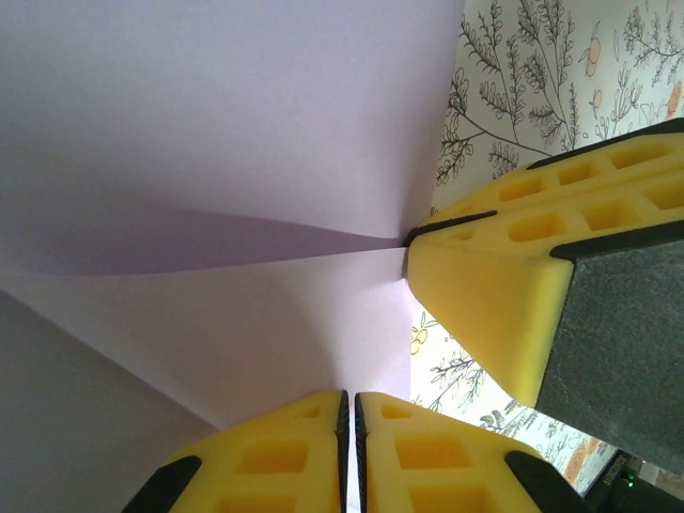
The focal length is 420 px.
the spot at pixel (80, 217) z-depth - 2.4 inches
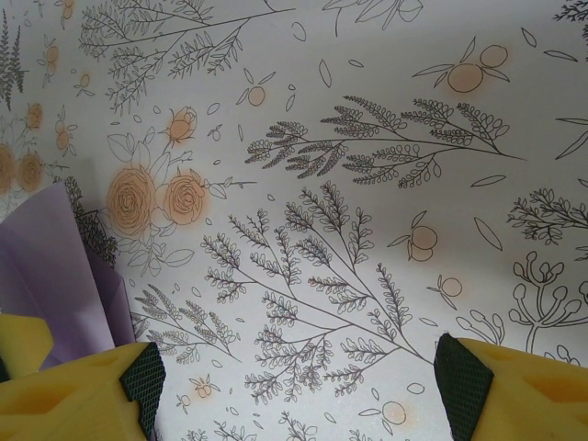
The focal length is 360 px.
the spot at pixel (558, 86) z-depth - 4.6 inches
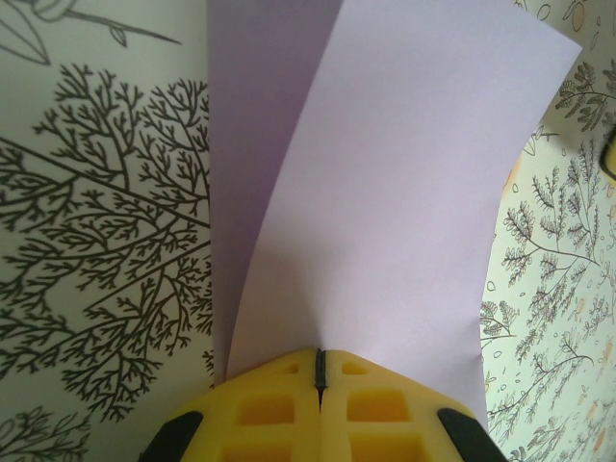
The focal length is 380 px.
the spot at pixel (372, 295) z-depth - 3.9 inches
